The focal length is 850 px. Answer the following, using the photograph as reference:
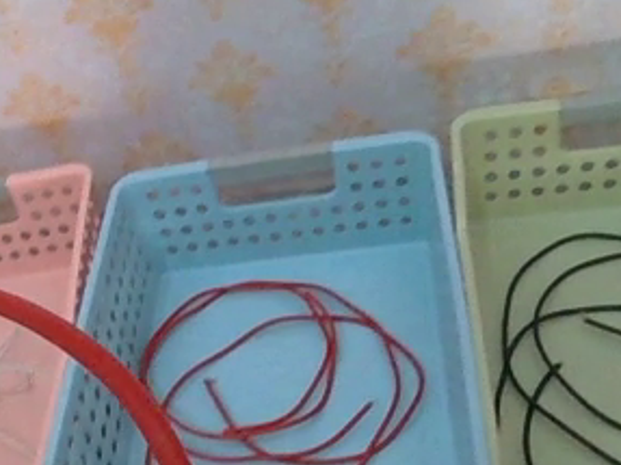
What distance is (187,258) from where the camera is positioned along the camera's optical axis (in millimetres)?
593

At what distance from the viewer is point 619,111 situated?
53.4 centimetres

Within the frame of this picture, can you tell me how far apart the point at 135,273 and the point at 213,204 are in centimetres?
6.9

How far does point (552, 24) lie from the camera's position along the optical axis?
0.573 m

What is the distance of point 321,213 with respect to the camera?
57.0 cm

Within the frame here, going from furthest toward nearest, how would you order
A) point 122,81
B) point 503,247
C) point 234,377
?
1. point 122,81
2. point 503,247
3. point 234,377

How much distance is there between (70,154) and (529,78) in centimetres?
33.5

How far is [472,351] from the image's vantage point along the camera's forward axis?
407 mm

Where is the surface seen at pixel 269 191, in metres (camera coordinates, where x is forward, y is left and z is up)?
(0.564, 0.028, 0.026)

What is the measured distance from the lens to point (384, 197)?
0.561 metres

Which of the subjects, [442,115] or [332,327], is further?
[442,115]

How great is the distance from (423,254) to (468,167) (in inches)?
2.46

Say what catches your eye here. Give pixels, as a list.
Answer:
- coiled red cable [291, 377]

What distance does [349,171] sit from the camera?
0.551 meters

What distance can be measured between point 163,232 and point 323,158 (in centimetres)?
12.3

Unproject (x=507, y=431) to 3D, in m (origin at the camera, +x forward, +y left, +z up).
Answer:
(0.465, -0.107, -0.110)

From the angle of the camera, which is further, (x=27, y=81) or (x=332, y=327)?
(x=27, y=81)

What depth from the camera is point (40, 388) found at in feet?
1.759
